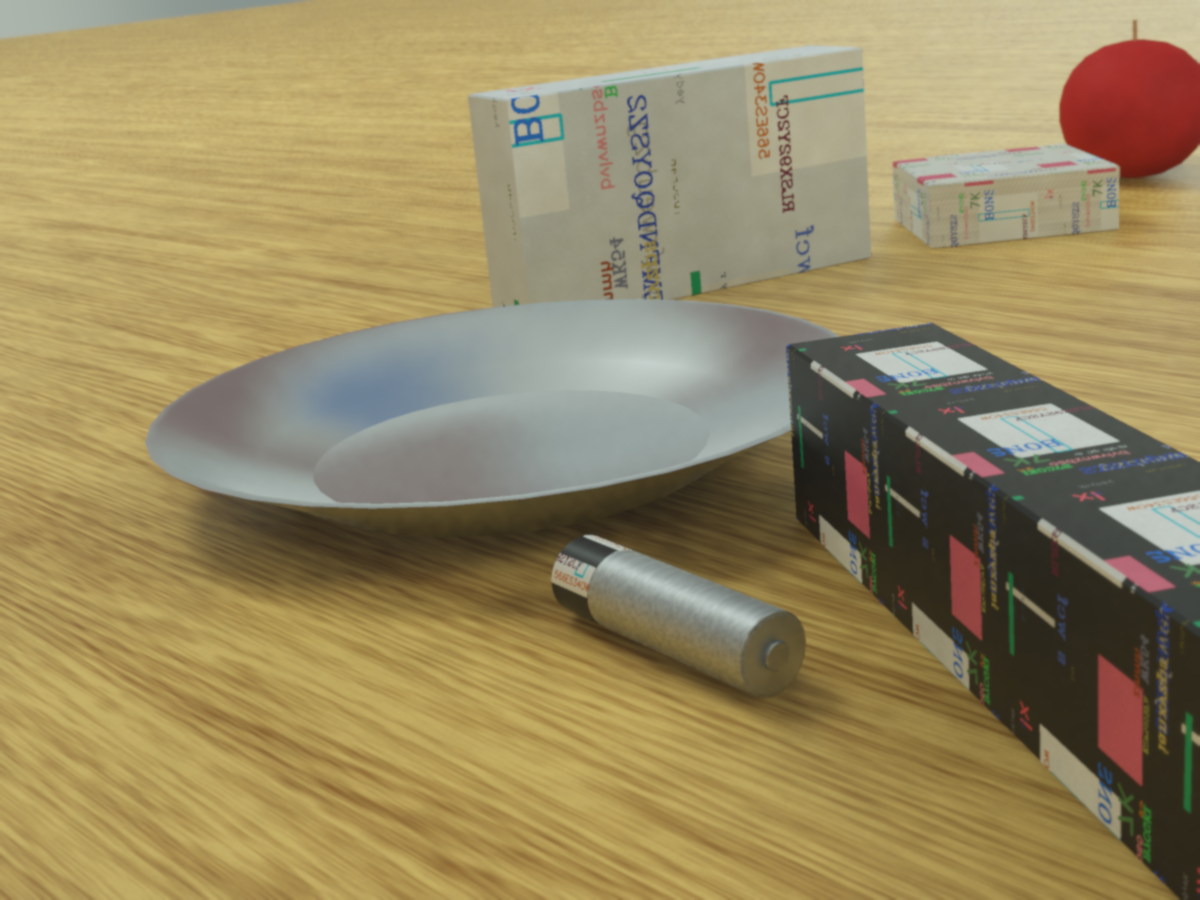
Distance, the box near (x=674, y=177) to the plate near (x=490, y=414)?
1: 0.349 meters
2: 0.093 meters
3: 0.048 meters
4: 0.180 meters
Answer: 4: 0.180 meters
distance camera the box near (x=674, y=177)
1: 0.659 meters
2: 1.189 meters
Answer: 1: 0.659 meters
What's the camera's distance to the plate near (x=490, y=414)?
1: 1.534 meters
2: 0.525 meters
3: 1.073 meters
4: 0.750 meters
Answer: 2: 0.525 meters
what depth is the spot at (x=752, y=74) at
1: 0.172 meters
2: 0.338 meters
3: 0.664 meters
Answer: 3: 0.664 meters
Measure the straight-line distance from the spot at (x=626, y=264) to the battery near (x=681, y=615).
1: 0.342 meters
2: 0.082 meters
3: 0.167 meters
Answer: 1: 0.342 meters
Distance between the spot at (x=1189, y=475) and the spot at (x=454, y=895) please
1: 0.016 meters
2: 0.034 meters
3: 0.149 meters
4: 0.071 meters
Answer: 3: 0.149 meters
